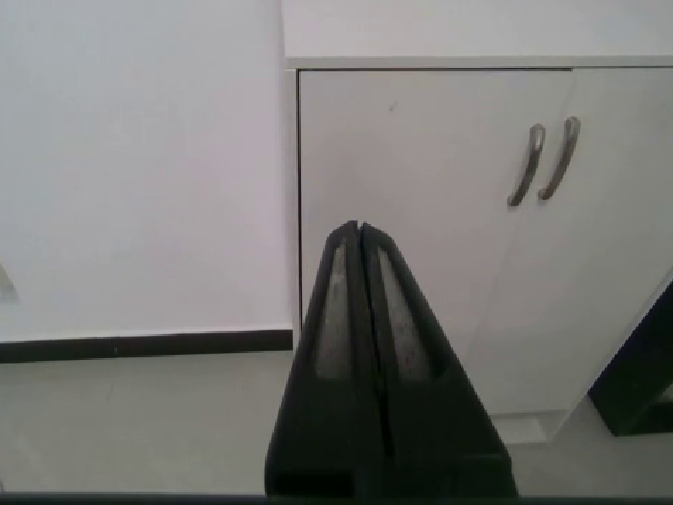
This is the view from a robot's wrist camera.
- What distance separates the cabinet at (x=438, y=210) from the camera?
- It's 0.443 m away.
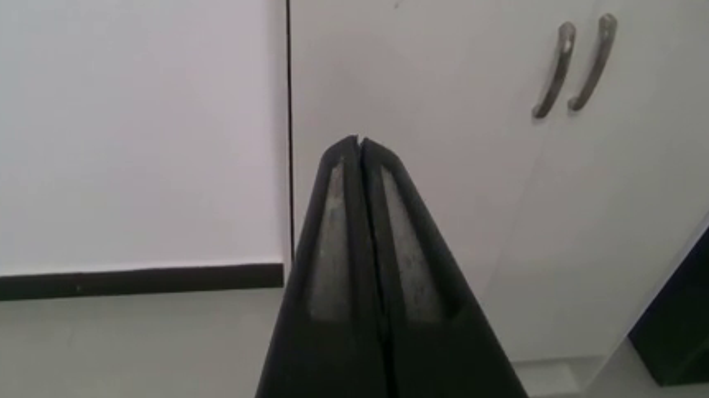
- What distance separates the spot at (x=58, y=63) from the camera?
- It's 0.619 m away.
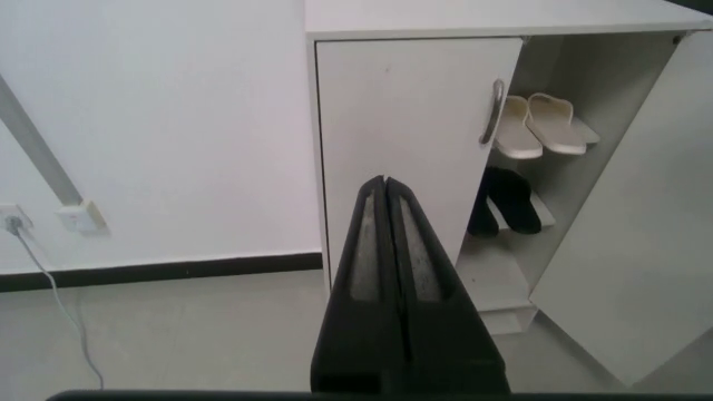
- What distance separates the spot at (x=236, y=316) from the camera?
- It's 0.886 m away.
